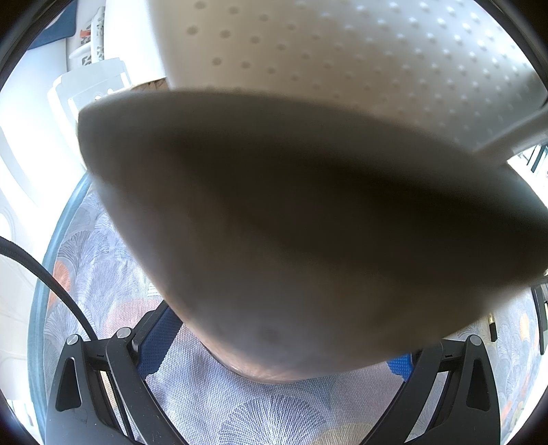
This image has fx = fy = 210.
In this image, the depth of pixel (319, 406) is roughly 8.1 cm.
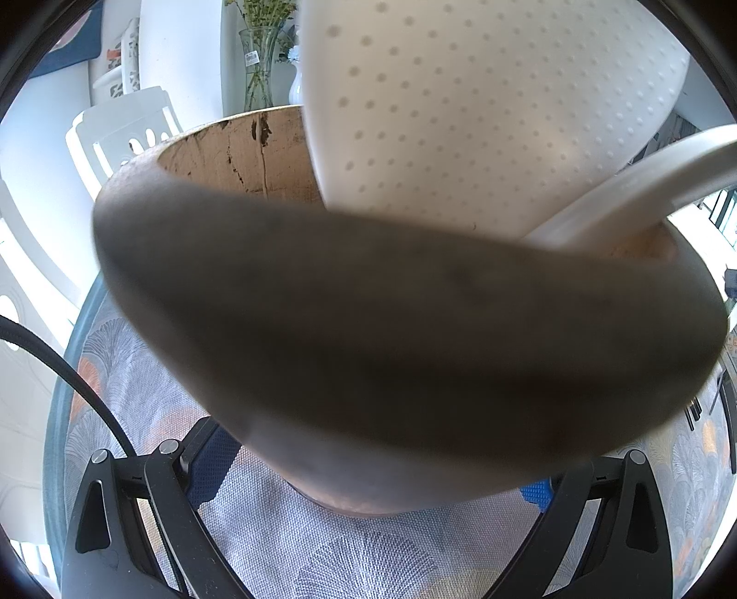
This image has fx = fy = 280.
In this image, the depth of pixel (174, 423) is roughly 10.6 cm.
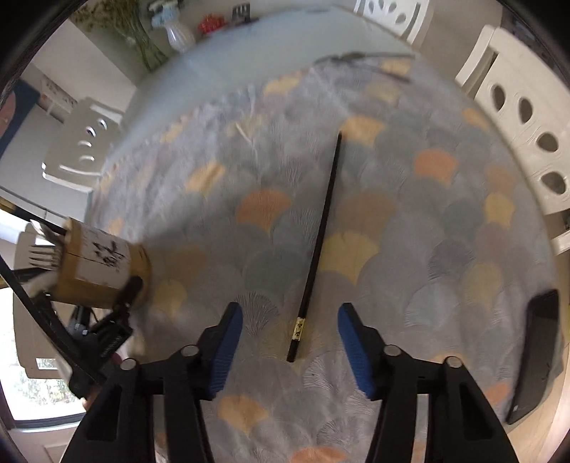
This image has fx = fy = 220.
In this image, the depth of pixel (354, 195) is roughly 20.1 cm.
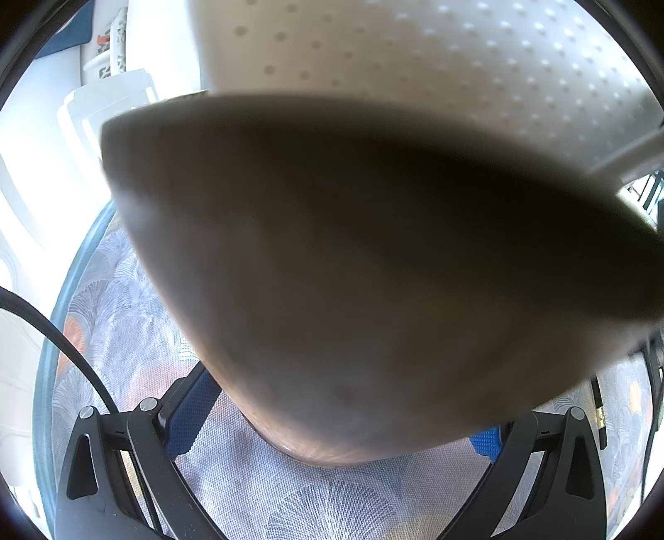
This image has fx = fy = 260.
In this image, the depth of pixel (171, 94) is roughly 47.7 cm.
